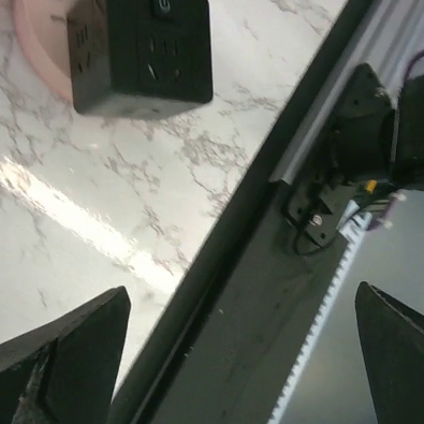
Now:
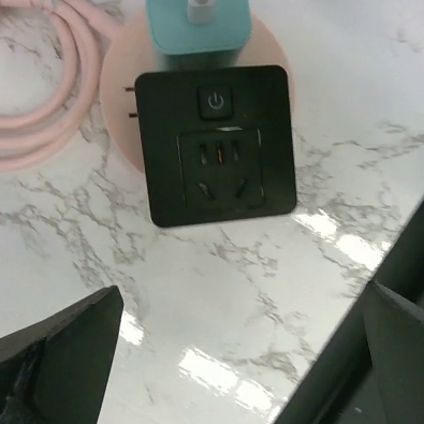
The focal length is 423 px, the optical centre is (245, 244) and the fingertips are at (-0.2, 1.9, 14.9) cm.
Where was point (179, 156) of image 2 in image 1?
[135, 38]
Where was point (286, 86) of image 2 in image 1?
[208, 12]
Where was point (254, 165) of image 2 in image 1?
[187, 62]
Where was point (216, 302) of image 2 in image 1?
[108, 211]
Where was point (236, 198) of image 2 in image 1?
[174, 83]
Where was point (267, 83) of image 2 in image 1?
[196, 5]
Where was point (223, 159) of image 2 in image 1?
[165, 51]
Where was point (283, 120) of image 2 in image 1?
[206, 36]
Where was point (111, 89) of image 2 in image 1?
out of view
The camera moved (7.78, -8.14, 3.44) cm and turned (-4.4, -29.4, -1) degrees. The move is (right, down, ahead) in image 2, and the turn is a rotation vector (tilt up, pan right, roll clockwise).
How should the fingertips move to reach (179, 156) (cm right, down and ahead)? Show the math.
Match in image 1: (135, 38)
Lens distortion: small
Corrected for the turn = (135, 38) rotated by (4.4, 29.4, 1) degrees = (361, -5)
Disparity in x = 361 - 179 = 182 px
Pixels from centre = 361 - 245 = 116 px
Depth = (focal length * move right - pixels from centre * move ahead) / disparity = (423 * 7.78 - 116 * 3.44) / 182 = (3290.94 - 399.04) / 182 = 2891.9 / 182 = 15.9 cm
Right of the camera = (x - centre x) * depth / focal length = (179 - 245) * 15.9 / 423 = -2.5 cm
Down from the camera = (y - centre y) * depth / focal length = (156 - 244) * 15.9 / 423 = -3.3 cm
Offset = (right, down, depth) - fingertips = (-2.5, -3.3, 15.9) - (-0.2, 1.9, 14.9) = (-2.3, -5.2, 1.0) cm
Between the fingers? no
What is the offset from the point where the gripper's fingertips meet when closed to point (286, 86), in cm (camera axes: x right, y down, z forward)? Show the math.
Match in image 1: (208, 12)
Lens distortion: small
Corrected for the turn = (208, 12) rotated by (4.4, 29.4, 1) degrees = (446, -57)
Disparity in x = 446 - 286 = 160 px
Pixels from centre = 446 - 245 = 201 px
Depth = (focal length * move right - pixels from centre * move ahead) / disparity = (423 * 7.78 - 201 * 3.44) / 160 = (3290.94 - 691.44) / 160 = 2599.5 / 160 = 16.2 cm
Right of the camera = (x - centre x) * depth / focal length = (286 - 245) * 16.2 / 423 = 1.6 cm
Down from the camera = (y - centre y) * depth / focal length = (86 - 244) * 16.2 / 423 = -6.1 cm
Offset = (right, down, depth) - fingertips = (1.6, -6.1, 16.2) - (-0.2, 1.9, 14.9) = (1.8, -8.0, 1.3) cm
Between the fingers? no
